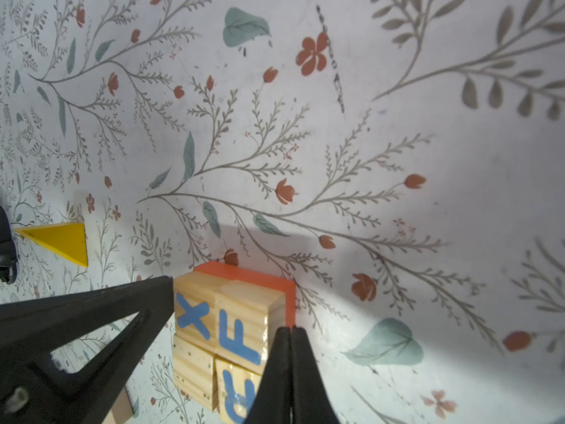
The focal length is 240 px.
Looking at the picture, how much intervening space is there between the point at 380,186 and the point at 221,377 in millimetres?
109

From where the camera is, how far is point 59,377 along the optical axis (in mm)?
116

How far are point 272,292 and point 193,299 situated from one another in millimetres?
41

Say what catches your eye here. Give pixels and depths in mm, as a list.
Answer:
- yellow triangle (61,240): 226 mm

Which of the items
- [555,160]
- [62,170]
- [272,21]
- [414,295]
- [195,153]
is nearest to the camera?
[555,160]

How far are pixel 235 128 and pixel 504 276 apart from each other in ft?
0.436

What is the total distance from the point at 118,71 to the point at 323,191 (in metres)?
0.188

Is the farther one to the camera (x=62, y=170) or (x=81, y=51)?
(x=62, y=170)

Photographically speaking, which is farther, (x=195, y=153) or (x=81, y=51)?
(x=81, y=51)

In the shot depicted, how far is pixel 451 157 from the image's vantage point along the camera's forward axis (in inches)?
3.28

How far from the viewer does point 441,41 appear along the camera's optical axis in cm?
8.1

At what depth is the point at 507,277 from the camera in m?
0.079

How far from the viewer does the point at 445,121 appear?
0.273 ft

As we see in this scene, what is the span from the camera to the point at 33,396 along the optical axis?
0.098 m

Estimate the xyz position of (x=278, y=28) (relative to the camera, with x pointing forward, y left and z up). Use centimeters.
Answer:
(11.3, 0.2, 8.3)

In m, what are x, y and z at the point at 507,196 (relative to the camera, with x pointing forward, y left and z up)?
(0.076, -0.076, 0.005)

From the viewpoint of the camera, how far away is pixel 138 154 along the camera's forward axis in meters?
0.182

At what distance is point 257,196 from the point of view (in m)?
0.129
